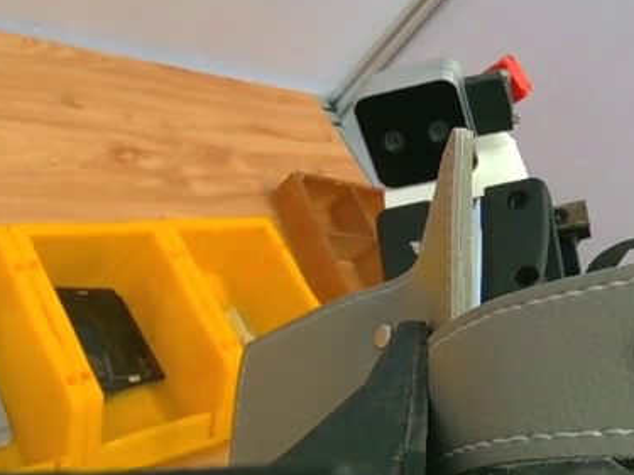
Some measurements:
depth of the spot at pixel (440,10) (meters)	1.050
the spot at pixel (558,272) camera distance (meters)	0.231
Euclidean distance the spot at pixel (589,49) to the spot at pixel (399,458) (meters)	0.924
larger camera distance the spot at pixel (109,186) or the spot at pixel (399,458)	spot at pixel (109,186)
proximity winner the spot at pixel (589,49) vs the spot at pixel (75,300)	spot at pixel (75,300)
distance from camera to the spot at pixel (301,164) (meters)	0.963
